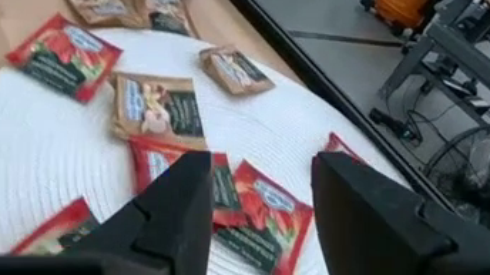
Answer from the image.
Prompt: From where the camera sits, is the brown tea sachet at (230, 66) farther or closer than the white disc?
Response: farther

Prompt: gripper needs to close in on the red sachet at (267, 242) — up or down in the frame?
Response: down

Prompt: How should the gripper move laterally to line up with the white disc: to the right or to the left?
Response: left

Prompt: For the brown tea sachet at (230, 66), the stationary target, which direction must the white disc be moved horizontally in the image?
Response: right

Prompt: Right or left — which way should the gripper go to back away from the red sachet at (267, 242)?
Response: left

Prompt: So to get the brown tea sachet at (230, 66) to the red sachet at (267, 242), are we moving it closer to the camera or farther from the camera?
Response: closer

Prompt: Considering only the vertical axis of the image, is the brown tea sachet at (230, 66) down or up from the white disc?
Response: up

